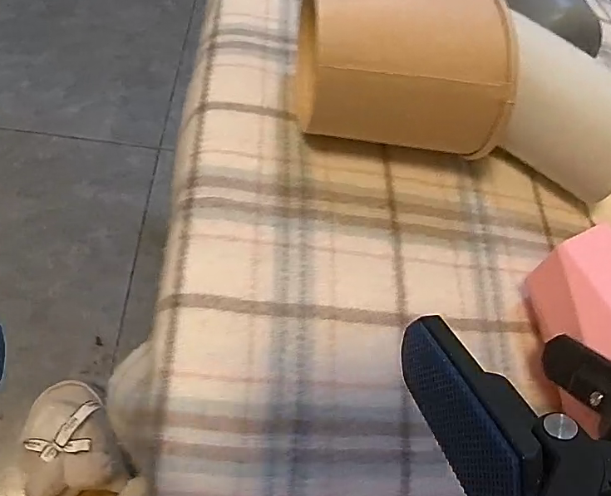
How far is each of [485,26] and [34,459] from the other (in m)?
0.534

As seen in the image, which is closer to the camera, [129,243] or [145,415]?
[145,415]

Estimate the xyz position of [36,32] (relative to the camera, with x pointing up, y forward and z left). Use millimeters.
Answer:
(443, 887, 550)

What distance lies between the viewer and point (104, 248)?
0.712m

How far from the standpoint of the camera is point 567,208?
26.4 cm

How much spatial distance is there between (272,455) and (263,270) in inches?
2.90

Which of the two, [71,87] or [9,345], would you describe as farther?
[71,87]

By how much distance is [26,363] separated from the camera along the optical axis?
607mm

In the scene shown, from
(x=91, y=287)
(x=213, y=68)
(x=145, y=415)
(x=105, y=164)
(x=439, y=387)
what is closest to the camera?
(x=439, y=387)

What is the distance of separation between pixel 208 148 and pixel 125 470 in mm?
388

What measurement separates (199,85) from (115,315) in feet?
1.657

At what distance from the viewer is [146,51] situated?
3.025ft

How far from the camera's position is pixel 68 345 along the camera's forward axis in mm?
635

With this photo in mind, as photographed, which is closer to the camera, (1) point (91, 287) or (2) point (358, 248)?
(2) point (358, 248)

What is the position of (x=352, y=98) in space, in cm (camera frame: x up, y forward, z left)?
(5.9, 20.0, -2.0)

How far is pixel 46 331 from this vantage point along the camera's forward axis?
2.083 ft

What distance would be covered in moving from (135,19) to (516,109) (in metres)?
0.961

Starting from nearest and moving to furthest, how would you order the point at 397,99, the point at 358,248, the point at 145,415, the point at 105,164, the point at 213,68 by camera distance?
the point at 145,415 < the point at 397,99 < the point at 358,248 < the point at 213,68 < the point at 105,164

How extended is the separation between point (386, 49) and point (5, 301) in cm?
65.6

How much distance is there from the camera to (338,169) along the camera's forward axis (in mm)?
238

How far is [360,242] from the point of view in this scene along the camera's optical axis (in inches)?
8.75

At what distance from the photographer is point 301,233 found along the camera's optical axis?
0.714 feet

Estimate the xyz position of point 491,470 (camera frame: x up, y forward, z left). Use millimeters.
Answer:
(-39, 80, -34)
